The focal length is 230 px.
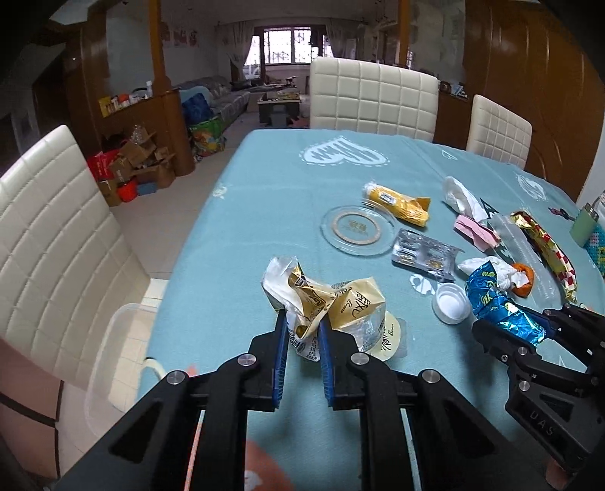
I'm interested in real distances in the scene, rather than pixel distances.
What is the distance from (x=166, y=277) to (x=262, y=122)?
2.645 m

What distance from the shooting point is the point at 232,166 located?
36.5 cm

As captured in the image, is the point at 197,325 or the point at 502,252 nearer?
the point at 197,325

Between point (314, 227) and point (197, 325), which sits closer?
point (197, 325)

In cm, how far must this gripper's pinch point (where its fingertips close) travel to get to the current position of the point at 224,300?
9.0

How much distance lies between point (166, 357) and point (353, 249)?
0.201 metres

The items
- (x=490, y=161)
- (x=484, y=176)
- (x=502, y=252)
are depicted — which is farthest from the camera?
(x=490, y=161)

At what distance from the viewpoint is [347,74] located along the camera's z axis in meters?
0.482

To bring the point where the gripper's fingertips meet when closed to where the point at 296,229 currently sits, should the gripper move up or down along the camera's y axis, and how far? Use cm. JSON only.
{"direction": "up", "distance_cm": 6.5}

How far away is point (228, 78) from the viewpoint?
4057mm

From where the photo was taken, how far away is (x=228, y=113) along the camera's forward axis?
2746 mm

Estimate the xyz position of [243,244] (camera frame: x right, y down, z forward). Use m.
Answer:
(-0.061, -0.013, 0.236)

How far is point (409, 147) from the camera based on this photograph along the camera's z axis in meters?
0.452

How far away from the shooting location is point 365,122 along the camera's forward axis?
0.576 m

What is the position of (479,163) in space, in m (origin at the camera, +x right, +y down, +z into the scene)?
(0.470, -0.247, 0.447)

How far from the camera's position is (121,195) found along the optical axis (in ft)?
5.383

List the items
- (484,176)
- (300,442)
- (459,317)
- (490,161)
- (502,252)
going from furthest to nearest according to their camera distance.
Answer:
(490,161) > (484,176) > (502,252) > (459,317) > (300,442)

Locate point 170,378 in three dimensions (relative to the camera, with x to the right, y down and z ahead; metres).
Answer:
(-0.044, 0.041, 0.061)

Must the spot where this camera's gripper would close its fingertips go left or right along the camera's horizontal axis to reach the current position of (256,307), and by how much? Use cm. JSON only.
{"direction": "left", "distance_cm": 3.8}

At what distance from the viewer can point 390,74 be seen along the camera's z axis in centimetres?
47.4

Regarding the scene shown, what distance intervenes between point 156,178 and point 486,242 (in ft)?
7.390

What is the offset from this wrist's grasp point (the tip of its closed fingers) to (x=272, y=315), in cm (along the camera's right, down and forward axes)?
(-2.4, 1.3, 5.1)

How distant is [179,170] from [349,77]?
1941 mm

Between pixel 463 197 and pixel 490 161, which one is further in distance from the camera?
pixel 490 161

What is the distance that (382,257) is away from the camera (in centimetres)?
22.5

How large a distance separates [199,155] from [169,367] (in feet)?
8.276

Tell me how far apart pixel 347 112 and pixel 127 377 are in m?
0.852
